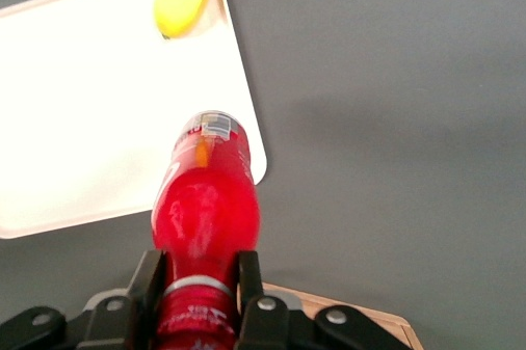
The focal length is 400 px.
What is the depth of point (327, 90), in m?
0.433
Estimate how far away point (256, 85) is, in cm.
43.6
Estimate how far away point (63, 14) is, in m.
0.426
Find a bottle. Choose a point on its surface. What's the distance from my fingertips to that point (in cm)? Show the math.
Where the fingertips would meet: at (195, 273), depth ≈ 15.5 cm
Bottle: at (204, 209), depth ≈ 16.3 cm
Forward = object depth - fingertip depth = 16.3 - 15.5 = 0.8 cm
Right of the fingertips ≈ 0.3 cm
Down from the fingertips ≈ -2.3 cm
Distance = √(forward² + right² + down²) = √(0.8² + 0.3² + (-2.3)²) = 2.5 cm
